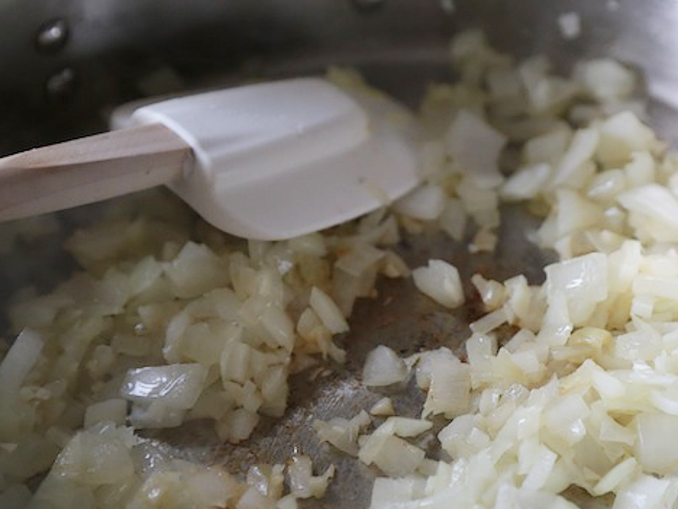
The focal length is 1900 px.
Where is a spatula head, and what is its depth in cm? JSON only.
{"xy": [286, 154], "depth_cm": 50.9}
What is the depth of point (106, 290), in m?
0.500
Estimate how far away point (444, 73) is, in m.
0.570
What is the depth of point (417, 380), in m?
0.487
